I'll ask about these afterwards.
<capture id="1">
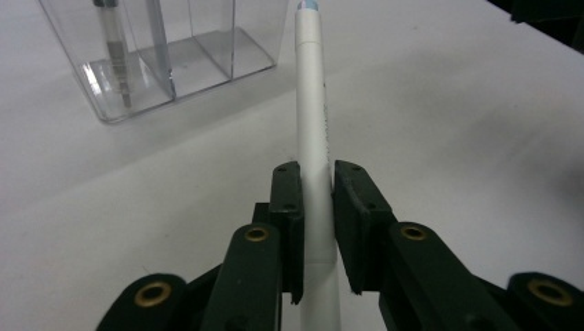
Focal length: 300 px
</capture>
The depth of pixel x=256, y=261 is 5.9 cm.
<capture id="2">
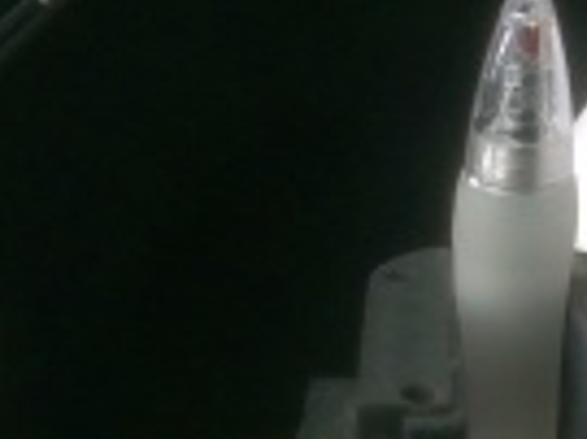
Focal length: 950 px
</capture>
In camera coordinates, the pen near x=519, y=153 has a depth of 8.2 cm.
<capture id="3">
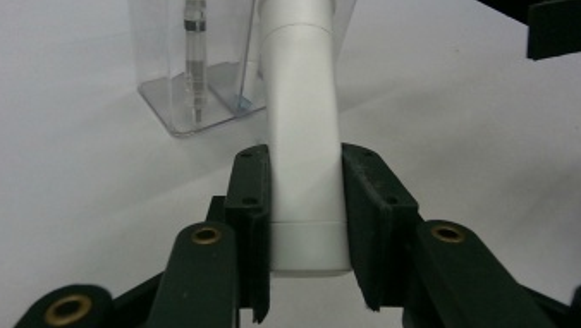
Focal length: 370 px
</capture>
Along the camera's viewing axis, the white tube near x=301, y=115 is 9.2 cm out.
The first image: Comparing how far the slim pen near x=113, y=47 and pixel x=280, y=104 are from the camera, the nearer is the slim pen near x=113, y=47.
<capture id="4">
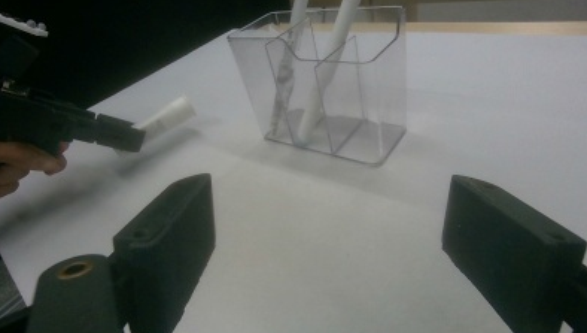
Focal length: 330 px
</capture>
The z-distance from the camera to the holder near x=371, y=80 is 21.0 cm.
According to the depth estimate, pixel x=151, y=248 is 6.3 cm from the camera.
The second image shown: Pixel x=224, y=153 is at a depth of 133.6 cm.
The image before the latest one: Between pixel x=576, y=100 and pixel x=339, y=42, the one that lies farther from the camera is pixel x=576, y=100.
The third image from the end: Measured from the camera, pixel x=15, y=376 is 123.4 cm away.
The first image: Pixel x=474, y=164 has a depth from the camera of 20.5 cm.
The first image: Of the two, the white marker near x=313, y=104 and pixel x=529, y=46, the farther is pixel x=529, y=46.
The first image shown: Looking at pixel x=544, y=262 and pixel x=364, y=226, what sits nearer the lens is pixel x=364, y=226.
